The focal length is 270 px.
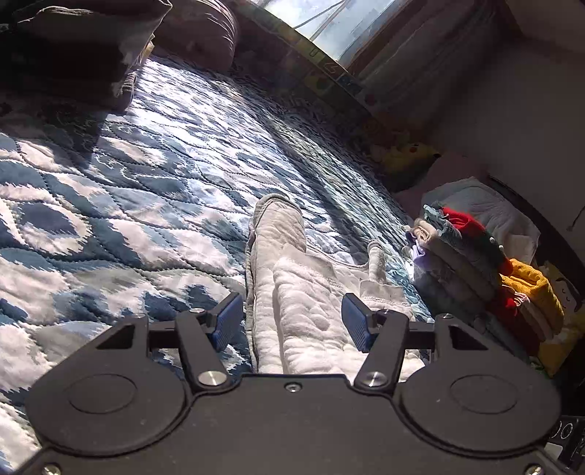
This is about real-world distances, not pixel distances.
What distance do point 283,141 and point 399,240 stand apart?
1.428ft

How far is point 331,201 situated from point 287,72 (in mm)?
1279

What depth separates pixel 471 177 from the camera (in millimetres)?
1076

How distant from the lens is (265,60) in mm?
1371

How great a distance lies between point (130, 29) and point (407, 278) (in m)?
0.679

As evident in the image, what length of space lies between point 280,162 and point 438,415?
52.5 cm

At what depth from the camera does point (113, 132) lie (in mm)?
244

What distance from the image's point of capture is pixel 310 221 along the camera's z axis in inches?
16.52

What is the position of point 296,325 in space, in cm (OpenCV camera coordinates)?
(0.2, 5.4, 15.8)

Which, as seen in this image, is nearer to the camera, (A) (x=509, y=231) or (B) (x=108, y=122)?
(B) (x=108, y=122)

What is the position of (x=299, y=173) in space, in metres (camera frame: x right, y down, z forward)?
(0.012, -0.132, 0.565)

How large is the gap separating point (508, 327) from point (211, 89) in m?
0.993

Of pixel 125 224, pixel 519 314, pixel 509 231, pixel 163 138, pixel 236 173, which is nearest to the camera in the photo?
pixel 125 224

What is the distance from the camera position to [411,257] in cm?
63.7

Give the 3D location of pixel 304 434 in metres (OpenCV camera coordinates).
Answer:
(0.002, 0.040, 0.044)

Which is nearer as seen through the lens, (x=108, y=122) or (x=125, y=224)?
(x=125, y=224)

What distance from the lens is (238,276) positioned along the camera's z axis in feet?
0.746

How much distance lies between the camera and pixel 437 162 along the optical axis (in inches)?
56.74

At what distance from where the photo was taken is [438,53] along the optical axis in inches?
53.72

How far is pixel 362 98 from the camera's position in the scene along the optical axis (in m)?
1.580

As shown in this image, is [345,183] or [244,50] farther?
[244,50]

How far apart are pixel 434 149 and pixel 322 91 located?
85.8 centimetres

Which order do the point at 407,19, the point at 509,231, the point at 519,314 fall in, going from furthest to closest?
the point at 407,19 → the point at 509,231 → the point at 519,314
